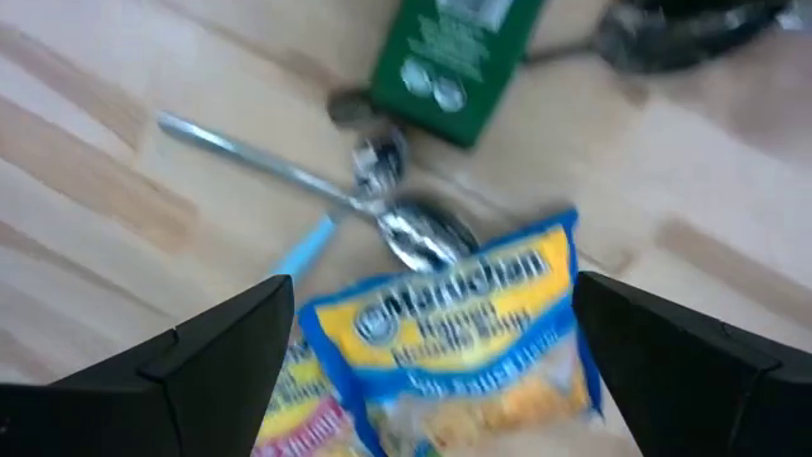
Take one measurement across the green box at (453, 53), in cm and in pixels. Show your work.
True size ≈ 5.6 cm
Opposite edges: (392, 28), (511, 77)
Size in the image = √((511 - 392)² + (77 - 28)²) = 129 px
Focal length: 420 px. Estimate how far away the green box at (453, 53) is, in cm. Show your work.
Distance from the camera = focal length · true size / size in the image = 420 · 5.6 / 129 = 18.2 cm
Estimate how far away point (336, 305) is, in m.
0.21
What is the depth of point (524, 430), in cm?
26.3
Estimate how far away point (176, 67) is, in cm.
23.4
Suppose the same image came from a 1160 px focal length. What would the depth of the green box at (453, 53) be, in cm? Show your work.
Distance from the camera = focal length · true size / size in the image = 1160 · 5.6 / 129 = 50.4 cm
